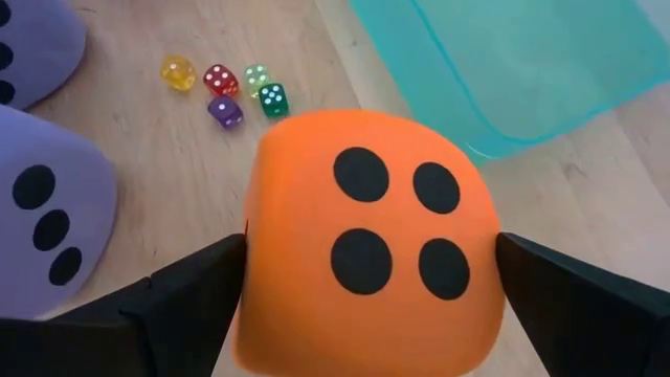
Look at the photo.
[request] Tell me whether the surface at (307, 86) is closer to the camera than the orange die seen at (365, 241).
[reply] no
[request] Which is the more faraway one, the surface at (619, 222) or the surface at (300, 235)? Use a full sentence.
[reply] Looking at the surface at (619, 222) and the surface at (300, 235), the one further back is the surface at (619, 222).
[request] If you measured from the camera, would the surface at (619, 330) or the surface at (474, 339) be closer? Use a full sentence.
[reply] Between the surface at (619, 330) and the surface at (474, 339), the one more in the foreground is the surface at (619, 330).
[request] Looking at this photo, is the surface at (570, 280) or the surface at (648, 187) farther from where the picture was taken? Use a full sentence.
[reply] Of the surface at (570, 280) and the surface at (648, 187), the more distant from the viewpoint is the surface at (648, 187).
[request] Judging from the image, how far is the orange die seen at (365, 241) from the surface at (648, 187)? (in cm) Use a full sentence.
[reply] The straight-line distance between the orange die seen at (365, 241) and the surface at (648, 187) is 16.0 centimeters.
